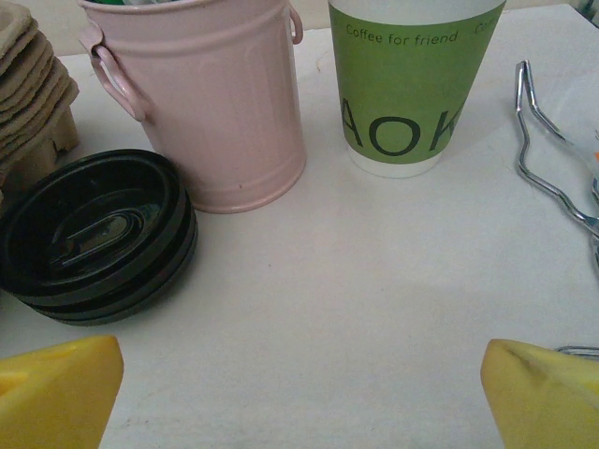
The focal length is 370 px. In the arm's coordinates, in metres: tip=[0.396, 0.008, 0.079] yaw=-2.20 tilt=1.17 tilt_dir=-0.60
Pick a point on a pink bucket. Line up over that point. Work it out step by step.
Pink bucket: at (200, 70)
Spot straight below the gripper: (316, 418)
Error right in the image: about -0.040 m
Error up in the image: about 0.112 m
Image right, in the arm's axes = (cos(yaw), sin(yaw)) = (cos(-2.20), sin(-2.20)) = (-0.589, -0.808)
Image up, in the arm's axes = (-sin(yaw), cos(yaw)) = (0.808, -0.589)
Move = error right * image right + error up * image up = -0.040 * (-0.589, -0.808) + 0.112 * (0.808, -0.589) = (0.114, -0.034) m
Goal = tip + move = (0.396, 0.008) + (0.114, -0.034) = (0.510, -0.026) m
Length of the move = sqrt(0.114^2 + (-0.034)^2) = 0.119 m
Lined up to begin with (within 0.02 m)? 0.119 >= 0.02, so no
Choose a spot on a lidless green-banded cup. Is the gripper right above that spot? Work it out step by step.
Lidless green-banded cup: at (408, 55)
Spot straight below the gripper: (316, 418)
Error right in the image: about 0.048 m
Error up in the image: about 0.123 m
Image right, in the arm's axes = (cos(yaw), sin(yaw)) = (cos(-2.20), sin(-2.20)) = (-0.589, -0.808)
Image up, in the arm's axes = (-sin(yaw), cos(yaw)) = (0.808, -0.589)
Move = error right * image right + error up * image up = 0.048 * (-0.589, -0.808) + 0.123 * (0.808, -0.589) = (0.071, -0.111) m
Goal = tip + move = (0.396, 0.008) + (0.071, -0.111) = (0.467, -0.103) m
Length of the move = sqrt(0.071^2 + (-0.111)^2) = 0.132 m
Lined up (within 0.02 m)? 0.132 >= 0.02, so no
